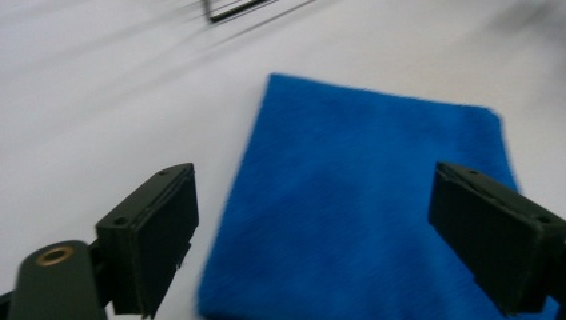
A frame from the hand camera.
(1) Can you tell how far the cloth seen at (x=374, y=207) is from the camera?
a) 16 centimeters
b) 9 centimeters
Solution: a
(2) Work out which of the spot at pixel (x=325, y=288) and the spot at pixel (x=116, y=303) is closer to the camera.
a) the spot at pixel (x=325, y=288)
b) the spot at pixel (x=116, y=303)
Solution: b
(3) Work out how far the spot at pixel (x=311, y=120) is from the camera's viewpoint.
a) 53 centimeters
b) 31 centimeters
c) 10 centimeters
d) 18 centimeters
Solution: d
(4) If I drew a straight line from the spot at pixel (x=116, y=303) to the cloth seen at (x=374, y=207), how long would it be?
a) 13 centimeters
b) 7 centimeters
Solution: a
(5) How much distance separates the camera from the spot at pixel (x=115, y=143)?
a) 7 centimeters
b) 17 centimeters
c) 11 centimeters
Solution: b
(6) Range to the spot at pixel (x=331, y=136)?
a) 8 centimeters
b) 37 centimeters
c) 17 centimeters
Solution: c
